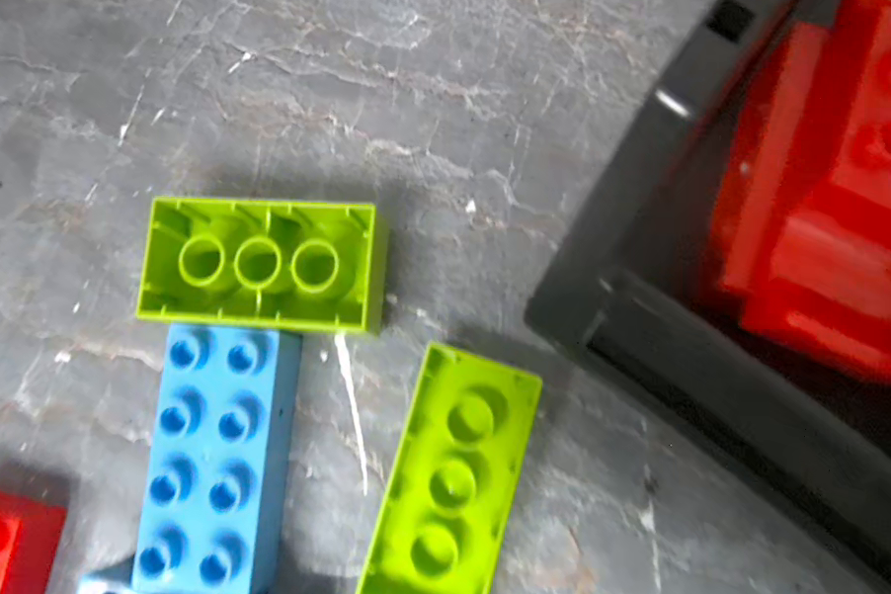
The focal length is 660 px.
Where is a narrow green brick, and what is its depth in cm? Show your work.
Location: (436, 548)
Endpoints: (390, 478), (509, 511)
Apparent size = √((509 − 390)² + (511 − 478)²) = 123 px
Actual size ≈ 3.2 cm
Distance = focal length × actual size ÷ apparent size = 660 × 3.2 ÷ 123 = 17.2 cm
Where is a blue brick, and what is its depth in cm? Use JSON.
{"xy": [224, 408], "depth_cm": 17.0}
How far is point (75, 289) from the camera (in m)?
0.207
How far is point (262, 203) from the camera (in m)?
0.180
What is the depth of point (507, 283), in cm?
19.1
